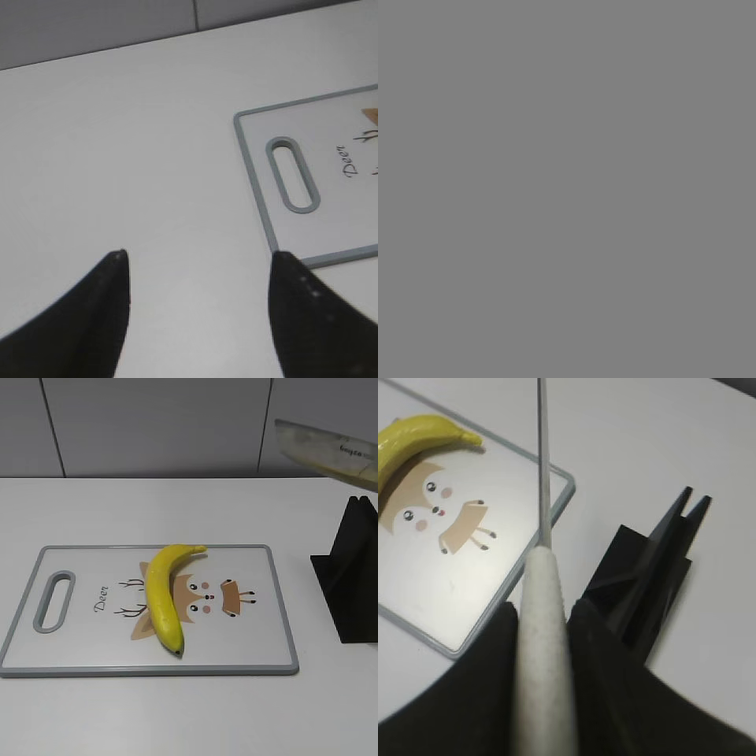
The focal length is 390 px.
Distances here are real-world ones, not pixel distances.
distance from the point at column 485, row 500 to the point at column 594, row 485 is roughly 4.5 inches
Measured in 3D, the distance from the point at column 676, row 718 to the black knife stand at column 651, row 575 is 7.7 inches.
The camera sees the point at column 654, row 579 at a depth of 10.4 inches.
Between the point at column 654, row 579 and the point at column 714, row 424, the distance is 10.2 inches.
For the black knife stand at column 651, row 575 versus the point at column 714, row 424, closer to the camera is the black knife stand at column 651, row 575.
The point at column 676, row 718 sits 2.6 inches from the camera.
